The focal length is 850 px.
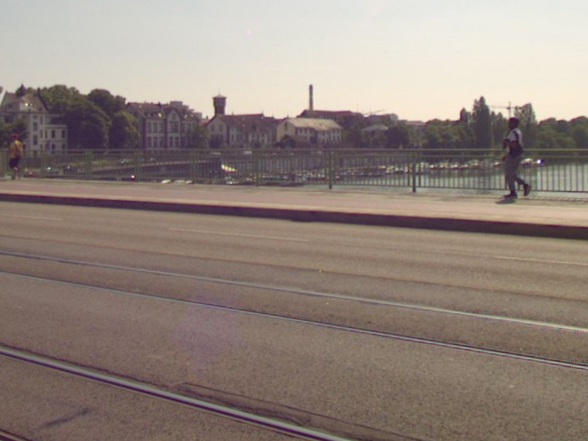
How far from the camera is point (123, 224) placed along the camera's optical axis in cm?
1633

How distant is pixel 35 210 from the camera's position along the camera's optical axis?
20.5 metres

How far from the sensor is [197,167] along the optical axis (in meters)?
25.9

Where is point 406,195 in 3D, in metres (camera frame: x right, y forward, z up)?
(2.72, 21.45, 0.65)

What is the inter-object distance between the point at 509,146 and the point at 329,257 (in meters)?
9.47

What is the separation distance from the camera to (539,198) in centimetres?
1952

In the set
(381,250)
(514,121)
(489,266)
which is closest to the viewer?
(489,266)

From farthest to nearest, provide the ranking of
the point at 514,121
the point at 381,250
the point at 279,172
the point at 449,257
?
the point at 279,172
the point at 514,121
the point at 381,250
the point at 449,257

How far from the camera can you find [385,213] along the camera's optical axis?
1670cm

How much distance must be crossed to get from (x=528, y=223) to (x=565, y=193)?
543 centimetres

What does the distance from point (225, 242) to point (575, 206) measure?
808cm

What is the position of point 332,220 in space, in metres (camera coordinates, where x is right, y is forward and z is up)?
(0.73, 16.94, 0.02)

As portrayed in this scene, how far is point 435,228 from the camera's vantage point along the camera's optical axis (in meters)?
15.7

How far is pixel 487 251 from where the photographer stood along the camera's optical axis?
12.4 m

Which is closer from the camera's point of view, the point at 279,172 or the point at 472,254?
the point at 472,254

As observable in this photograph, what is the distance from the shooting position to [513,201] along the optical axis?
742 inches

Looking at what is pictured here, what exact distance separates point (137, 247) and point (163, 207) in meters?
7.39

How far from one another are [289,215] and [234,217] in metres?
1.43

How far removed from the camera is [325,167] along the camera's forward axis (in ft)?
76.0

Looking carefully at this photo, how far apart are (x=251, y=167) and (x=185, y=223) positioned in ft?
26.1

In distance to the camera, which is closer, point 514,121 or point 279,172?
point 514,121

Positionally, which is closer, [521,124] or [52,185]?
[521,124]

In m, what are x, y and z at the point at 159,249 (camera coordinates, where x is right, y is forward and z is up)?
(-1.90, 11.92, -0.40)
